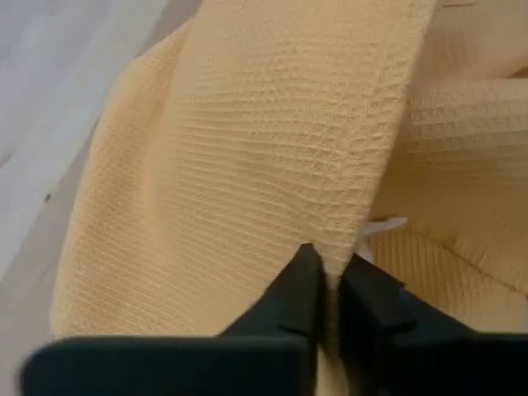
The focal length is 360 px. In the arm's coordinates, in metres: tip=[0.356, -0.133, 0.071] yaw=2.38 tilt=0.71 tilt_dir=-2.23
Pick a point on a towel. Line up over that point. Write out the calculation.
Towel: pixel (348, 244)
Going straight down, the gripper lands at: (320, 294)
Gap right in the image ≈ 0.008 m
Gap up in the image ≈ 0.002 m
Image right, in the arm's axes = (cos(yaw), sin(yaw)) = (cos(2.38), sin(2.38)) = (-0.724, 0.690)
Image up, in the arm's axes = (-sin(yaw), cos(yaw)) = (-0.690, -0.724)
Move = gap right × image right + gap up × image up = 0.008 × (-0.724, 0.690) + 0.002 × (-0.690, -0.724) = (-0.007, 0.004) m
New position = tip + move = (0.356, -0.133) + (-0.007, 0.004) = (0.349, -0.129) m
Distance to move = √((-0.007)² + 0.004²) = 0.008 m
Lined up before moving (within 0.02 m)? 0.008 < 0.02, so yes
